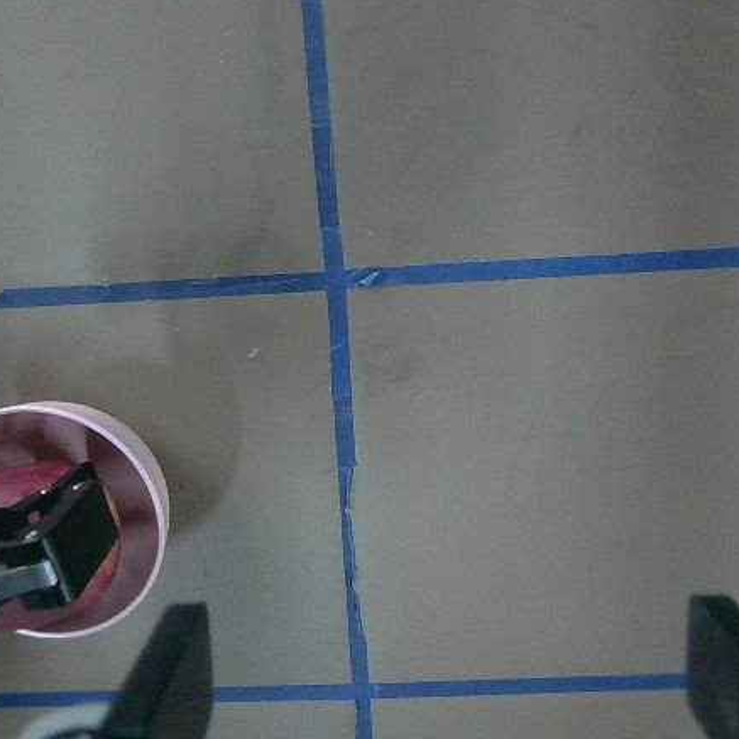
Centering the tool tip on the apple calls for a sideways translation of 0.19 metres left.
Compared with the jaws, the small pink bowl at <46, 430> is off to the left.
Counting only the direction the gripper points, the apple is ahead of the jaw tips by 0.19 metres.
